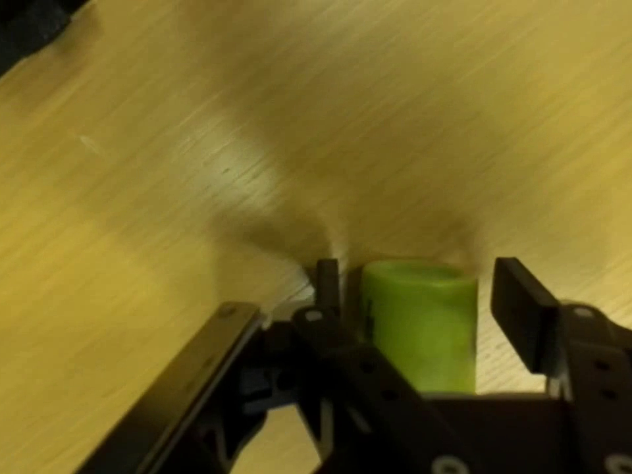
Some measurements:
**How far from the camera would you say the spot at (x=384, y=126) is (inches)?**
Its depth is about 6.6 inches.

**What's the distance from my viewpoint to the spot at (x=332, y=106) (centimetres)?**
That's 16.5 centimetres.

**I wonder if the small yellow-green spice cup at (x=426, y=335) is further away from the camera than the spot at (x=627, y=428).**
Yes.

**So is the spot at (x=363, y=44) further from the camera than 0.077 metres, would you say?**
Yes.

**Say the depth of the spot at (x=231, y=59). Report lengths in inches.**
Close to 6.3 inches.

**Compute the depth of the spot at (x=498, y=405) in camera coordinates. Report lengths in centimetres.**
The camera is 9.2 centimetres from the spot at (x=498, y=405).

